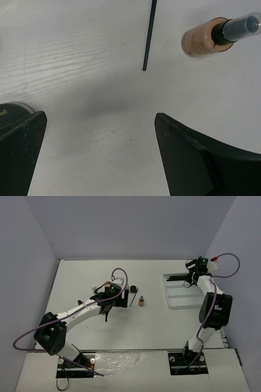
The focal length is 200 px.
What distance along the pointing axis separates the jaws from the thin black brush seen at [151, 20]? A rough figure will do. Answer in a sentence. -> Measured along the approach axis, the fingertips are short of the thin black brush seen at [151, 20] by 14 cm.
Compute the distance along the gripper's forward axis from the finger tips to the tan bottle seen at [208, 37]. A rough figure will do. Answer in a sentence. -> The gripper's remaining advance to be level with the tan bottle seen at [208, 37] is 9 cm.
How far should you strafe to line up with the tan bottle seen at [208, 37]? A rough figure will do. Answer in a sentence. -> To line the gripper up with the tan bottle seen at [208, 37], it needs to move 11 cm to the right.
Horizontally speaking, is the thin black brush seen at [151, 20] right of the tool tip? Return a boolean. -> true
